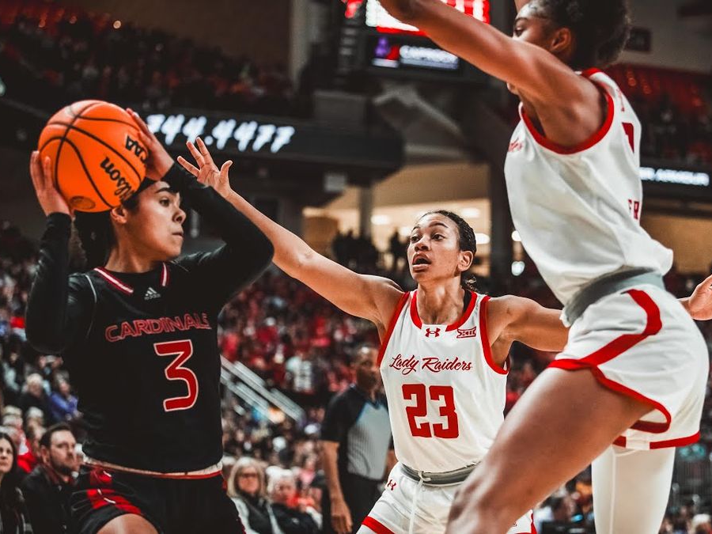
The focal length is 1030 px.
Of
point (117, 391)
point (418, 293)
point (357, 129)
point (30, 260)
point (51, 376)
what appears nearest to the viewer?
point (117, 391)

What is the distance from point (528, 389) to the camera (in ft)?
10.1

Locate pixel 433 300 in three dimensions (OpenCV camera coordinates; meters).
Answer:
(0.36, 0.15, 4.74)

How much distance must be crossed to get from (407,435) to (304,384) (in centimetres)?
1176

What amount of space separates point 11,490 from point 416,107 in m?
17.6

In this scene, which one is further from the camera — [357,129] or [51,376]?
[357,129]

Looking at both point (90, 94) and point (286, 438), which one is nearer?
point (286, 438)

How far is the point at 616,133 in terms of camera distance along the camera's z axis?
3.14 meters

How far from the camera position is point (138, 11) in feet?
81.8

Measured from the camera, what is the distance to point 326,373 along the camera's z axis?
53.5 ft

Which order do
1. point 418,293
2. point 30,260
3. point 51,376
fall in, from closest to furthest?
point 418,293 → point 51,376 → point 30,260

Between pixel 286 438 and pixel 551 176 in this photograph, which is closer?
pixel 551 176

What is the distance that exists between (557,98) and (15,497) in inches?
210

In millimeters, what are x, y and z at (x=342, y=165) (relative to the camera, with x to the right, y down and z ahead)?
(-287, -2104, 21462)

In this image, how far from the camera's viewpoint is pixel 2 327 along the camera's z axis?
1309cm

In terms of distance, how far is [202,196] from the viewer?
12.3 feet

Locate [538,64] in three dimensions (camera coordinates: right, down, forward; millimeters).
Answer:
(525, -584, 2965)

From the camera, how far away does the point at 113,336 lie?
3.72 m

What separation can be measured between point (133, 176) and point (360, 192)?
22.1m

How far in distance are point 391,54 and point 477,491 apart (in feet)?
61.7

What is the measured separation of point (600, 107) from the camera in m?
3.12

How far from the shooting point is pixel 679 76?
27.5 m

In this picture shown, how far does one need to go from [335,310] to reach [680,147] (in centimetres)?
963
